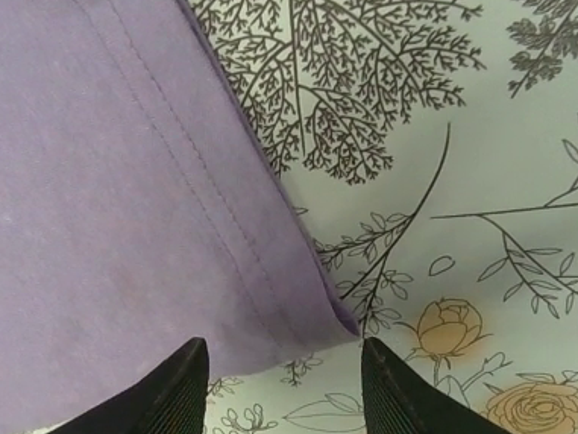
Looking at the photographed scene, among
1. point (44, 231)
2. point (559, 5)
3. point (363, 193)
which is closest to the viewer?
point (559, 5)

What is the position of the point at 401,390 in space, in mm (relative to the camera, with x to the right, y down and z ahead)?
(20, 31, 103)

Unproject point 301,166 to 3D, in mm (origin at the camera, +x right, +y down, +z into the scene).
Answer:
(3, -11, 136)

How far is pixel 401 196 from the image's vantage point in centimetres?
13.6

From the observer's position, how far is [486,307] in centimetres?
14.7

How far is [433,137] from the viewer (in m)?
0.128

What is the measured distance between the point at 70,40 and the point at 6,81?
2.0 cm

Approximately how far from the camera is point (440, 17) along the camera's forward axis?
0.116m

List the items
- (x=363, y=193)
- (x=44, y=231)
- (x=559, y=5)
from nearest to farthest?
(x=559, y=5) → (x=363, y=193) → (x=44, y=231)

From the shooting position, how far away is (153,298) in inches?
6.40

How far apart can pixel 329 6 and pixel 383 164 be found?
35 millimetres

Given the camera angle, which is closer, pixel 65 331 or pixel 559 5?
pixel 559 5

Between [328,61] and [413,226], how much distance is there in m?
0.042

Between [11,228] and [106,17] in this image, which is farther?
[11,228]

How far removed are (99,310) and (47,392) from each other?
46 millimetres

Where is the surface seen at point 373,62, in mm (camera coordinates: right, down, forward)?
(17, -30, 122)

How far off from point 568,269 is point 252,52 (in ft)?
0.284

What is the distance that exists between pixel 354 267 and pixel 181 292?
0.048m

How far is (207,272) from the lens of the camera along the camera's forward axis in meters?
0.155

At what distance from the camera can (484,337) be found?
0.497 ft

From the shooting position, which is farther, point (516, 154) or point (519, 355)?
point (519, 355)

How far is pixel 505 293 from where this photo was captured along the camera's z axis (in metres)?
0.144

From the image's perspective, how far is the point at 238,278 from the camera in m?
0.153
